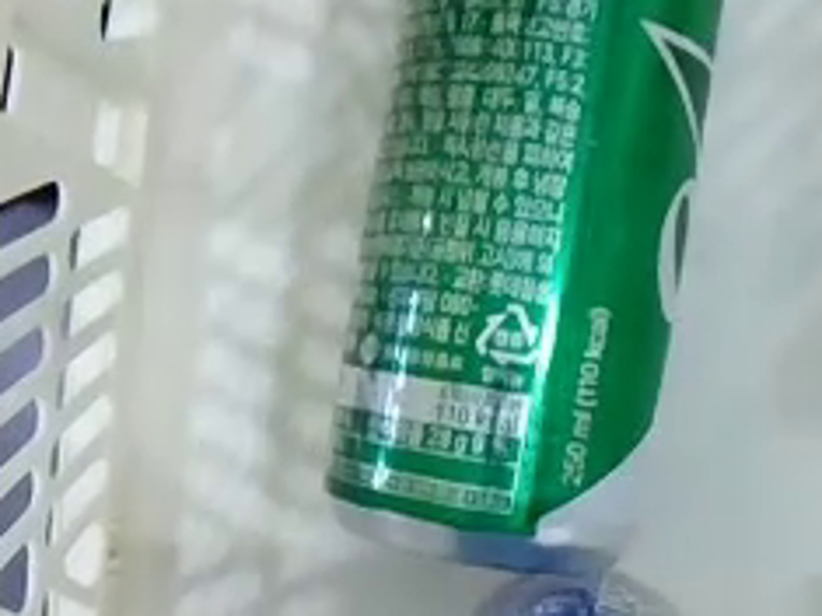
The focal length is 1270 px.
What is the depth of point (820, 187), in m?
0.228
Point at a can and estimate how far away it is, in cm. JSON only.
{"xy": [554, 78], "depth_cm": 17.1}
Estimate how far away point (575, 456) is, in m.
0.177
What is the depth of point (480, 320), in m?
0.173
